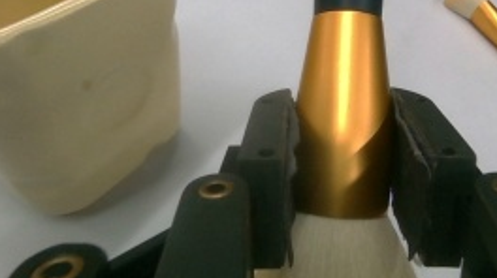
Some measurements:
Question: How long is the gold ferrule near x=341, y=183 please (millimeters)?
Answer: approx. 39 millimeters

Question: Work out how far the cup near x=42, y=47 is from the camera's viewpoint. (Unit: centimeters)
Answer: approx. 11.5 centimeters

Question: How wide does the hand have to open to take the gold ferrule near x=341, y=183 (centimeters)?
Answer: approx. 1.9 centimeters

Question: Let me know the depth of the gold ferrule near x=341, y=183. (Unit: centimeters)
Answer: approx. 7.7 centimeters

